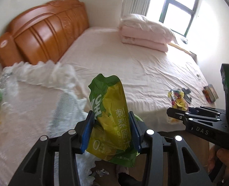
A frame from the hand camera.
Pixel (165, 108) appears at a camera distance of 0.601 m.
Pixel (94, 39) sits 1.059 m from the camera.
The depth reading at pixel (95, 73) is 0.727 m.
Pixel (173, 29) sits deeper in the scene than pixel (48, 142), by 1.766 m.
